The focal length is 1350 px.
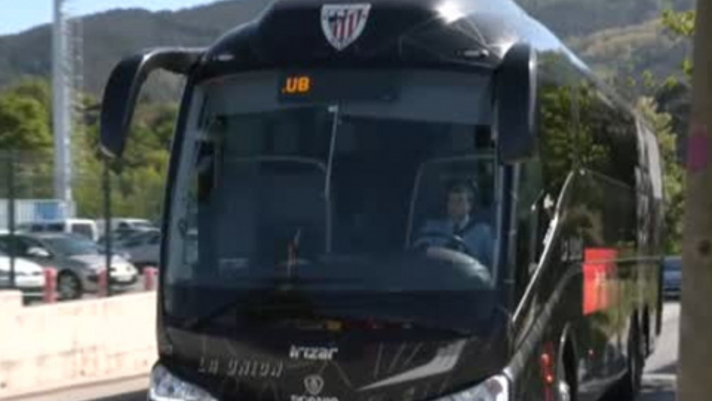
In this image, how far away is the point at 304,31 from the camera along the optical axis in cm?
876

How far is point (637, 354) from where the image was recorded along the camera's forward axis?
50.8ft

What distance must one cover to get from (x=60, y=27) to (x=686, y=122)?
47.3m

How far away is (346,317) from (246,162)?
127 cm

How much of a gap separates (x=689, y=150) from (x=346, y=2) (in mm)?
5305

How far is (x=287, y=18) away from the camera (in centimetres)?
887

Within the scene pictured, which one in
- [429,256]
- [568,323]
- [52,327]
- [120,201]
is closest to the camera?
[429,256]

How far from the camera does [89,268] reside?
19514 mm

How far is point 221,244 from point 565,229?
2.77m

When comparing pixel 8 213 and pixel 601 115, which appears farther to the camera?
pixel 8 213

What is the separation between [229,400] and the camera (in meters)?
8.28

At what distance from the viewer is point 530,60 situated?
8202 millimetres

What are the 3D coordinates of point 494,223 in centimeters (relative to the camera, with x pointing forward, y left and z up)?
(828, -85, -14)

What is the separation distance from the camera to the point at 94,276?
724 inches

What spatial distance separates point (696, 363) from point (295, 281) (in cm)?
489

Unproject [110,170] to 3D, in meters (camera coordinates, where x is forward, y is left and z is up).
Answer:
(18.59, 3.37, 0.42)

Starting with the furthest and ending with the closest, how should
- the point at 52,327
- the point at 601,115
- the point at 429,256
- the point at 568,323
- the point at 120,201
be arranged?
the point at 120,201 > the point at 52,327 > the point at 601,115 > the point at 568,323 > the point at 429,256

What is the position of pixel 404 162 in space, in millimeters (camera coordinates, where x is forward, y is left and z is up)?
(8407, -300, 236)

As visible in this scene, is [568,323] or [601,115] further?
[601,115]

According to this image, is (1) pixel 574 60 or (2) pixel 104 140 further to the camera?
(1) pixel 574 60

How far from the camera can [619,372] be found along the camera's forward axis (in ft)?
44.5

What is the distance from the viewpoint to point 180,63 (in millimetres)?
9149

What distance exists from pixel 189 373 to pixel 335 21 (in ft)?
7.99
